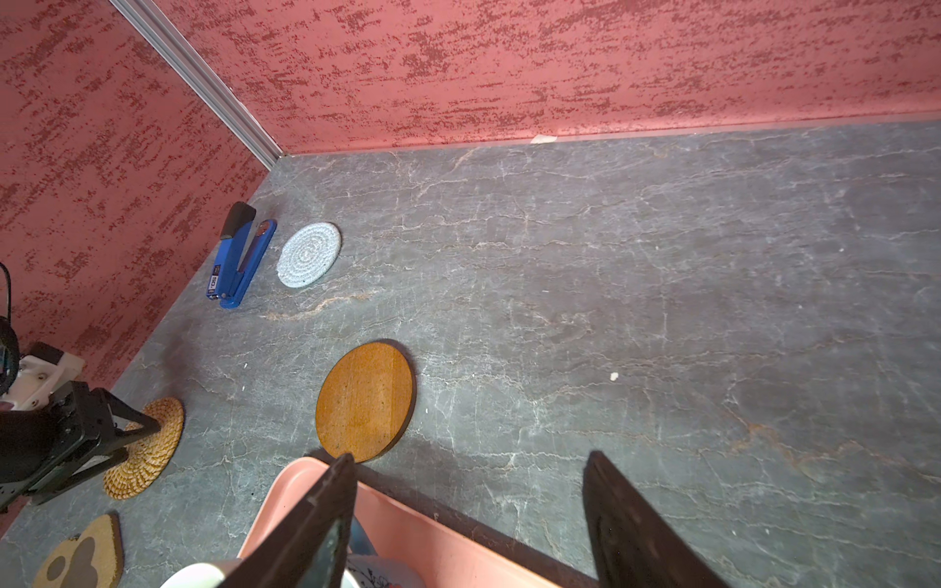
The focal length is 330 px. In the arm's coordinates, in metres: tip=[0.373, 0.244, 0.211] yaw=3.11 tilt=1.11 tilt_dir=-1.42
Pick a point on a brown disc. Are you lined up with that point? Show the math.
Brown disc: at (367, 393)
Going straight down, the gripper lands at: (549, 509)
Error right in the picture: about -0.164 m
Error up in the picture: about 0.095 m
Picture right, in the arm's axes = (cos(yaw), sin(yaw)) = (cos(3.11), sin(3.11)) = (-1.000, 0.032)
Picture up, in the arm's axes = (-sin(yaw), cos(yaw)) = (-0.032, -1.000)
Move = error right * picture right + error up * picture up = -0.164 * (-1.000, 0.032) + 0.095 * (-0.032, -1.000) = (0.161, -0.100) m
Goal = tip + move = (0.373, 0.244) + (0.161, -0.100) = (0.534, 0.144) m
Length of the move = sqrt(0.161^2 + (-0.100)^2) = 0.190 m
Lined up (within 0.02 m)? 0.190 >= 0.02, so no
